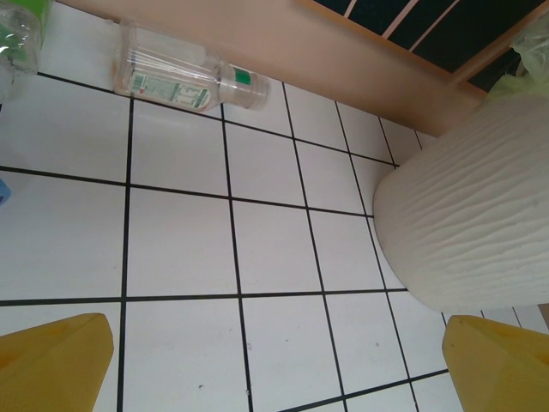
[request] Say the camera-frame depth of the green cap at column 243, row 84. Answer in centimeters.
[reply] 36.6 centimeters
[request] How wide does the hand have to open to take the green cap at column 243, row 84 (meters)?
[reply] 0.037 meters
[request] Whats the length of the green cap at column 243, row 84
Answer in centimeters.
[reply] 5.7 centimeters
